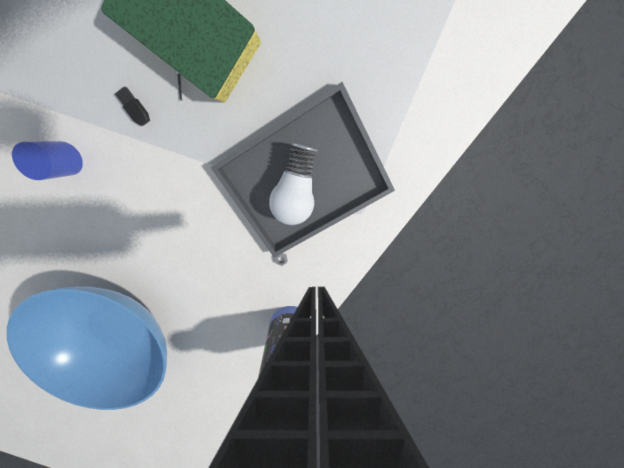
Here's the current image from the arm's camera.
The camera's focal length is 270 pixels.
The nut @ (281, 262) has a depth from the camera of 30.7 cm.
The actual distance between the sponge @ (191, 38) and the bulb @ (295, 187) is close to 13.7 cm.
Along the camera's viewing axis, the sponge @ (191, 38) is 20.4 cm out.
